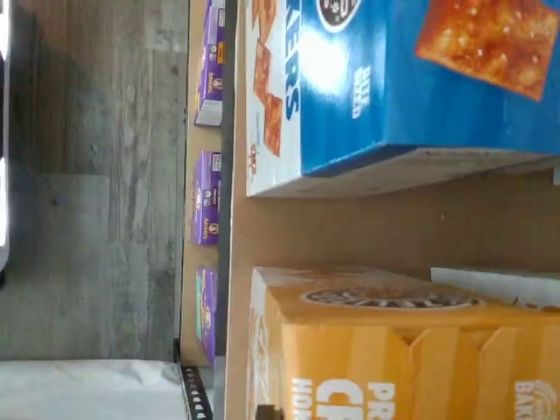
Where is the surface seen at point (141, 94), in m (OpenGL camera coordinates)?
(-0.282, 0.242, -1.024)

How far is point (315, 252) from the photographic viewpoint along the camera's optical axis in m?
0.343

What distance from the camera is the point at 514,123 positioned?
129 millimetres

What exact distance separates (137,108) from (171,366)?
493mm

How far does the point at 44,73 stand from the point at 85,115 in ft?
0.335

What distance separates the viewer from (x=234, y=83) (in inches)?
13.33

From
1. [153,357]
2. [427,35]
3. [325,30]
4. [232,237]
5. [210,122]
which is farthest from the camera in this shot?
[153,357]

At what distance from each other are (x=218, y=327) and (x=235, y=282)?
6.1cm

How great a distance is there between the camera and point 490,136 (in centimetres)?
12.8

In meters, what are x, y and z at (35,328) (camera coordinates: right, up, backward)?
(-0.458, -0.198, -0.965)

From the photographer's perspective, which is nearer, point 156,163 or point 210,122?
point 210,122

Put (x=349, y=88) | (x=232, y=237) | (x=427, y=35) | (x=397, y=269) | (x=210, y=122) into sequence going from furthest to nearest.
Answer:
(x=210, y=122)
(x=397, y=269)
(x=232, y=237)
(x=349, y=88)
(x=427, y=35)

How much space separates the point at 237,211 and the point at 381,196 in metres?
0.098

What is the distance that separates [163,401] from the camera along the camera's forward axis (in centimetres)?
94.5

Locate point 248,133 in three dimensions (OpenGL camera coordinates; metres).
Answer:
(-0.024, 0.052, -0.320)

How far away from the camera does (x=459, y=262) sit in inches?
14.38

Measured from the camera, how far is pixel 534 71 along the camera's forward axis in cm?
13.1

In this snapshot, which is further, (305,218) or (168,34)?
(168,34)

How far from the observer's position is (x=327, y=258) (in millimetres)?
344

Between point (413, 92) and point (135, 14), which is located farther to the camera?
point (135, 14)

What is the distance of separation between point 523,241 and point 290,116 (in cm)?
23.5

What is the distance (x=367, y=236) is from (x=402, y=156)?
20.7 cm

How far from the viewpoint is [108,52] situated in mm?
1012
